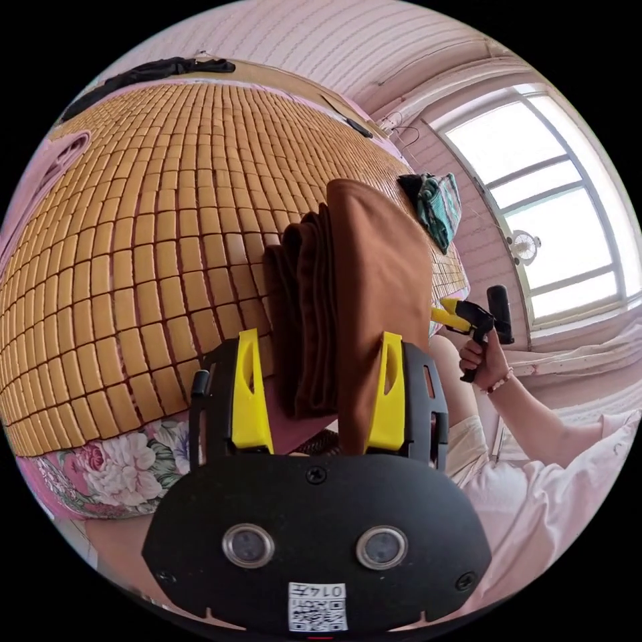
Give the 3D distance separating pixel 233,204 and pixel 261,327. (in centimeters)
Estimated: 16.4 centimeters.
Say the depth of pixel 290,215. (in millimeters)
Its depth is about 245 millimeters.
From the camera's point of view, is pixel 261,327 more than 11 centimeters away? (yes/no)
Yes
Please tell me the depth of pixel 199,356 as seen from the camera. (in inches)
Roughly 5.8 inches.
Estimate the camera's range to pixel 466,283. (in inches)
Its depth is about 35.6 inches.
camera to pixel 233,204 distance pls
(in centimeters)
Somewhere near 19.3 centimeters.
